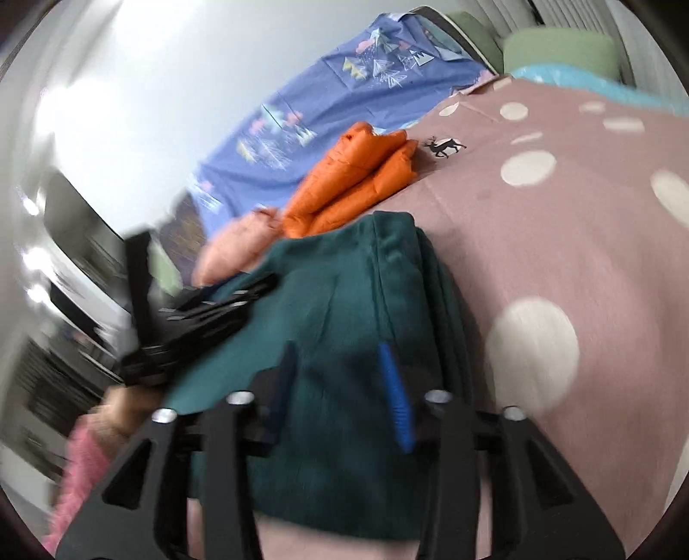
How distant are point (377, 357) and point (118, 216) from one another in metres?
2.184

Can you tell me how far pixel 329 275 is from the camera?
172 mm

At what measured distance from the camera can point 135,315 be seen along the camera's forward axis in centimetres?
13.5

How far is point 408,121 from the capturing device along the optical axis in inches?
31.55

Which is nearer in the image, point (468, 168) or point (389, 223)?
point (389, 223)

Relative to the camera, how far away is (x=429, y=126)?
54.6cm

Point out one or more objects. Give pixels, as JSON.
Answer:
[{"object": "pink sleeve", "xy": [86, 465]}]

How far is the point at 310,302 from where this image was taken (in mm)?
158

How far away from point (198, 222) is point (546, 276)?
1.438 m

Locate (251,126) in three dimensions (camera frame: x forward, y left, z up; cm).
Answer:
(99.6, 39.5, 69.5)

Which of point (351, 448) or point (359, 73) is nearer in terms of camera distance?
point (351, 448)

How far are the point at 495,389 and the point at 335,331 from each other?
0.326 feet

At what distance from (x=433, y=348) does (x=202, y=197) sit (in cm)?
136.5

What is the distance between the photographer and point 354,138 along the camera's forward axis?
33.9cm

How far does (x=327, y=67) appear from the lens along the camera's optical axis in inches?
32.40

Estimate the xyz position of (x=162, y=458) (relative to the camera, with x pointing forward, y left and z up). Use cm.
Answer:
(4.7, 4.8, -4.7)

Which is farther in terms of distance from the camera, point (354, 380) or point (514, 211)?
point (514, 211)

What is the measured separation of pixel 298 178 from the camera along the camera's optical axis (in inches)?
39.69
